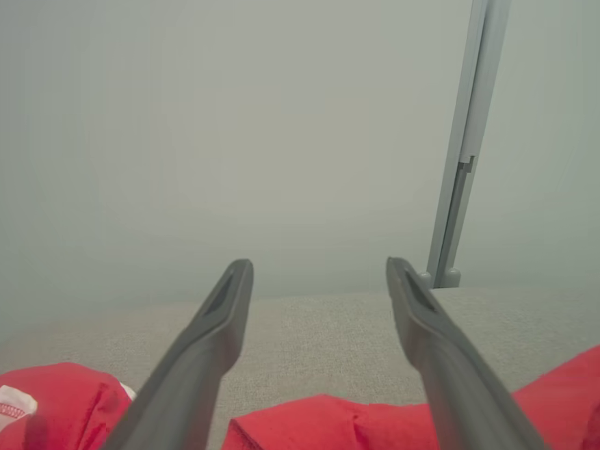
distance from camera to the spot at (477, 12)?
23 inches
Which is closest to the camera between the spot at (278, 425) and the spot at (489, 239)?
The spot at (278, 425)
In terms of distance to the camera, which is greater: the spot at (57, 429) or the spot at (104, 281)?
The spot at (104, 281)
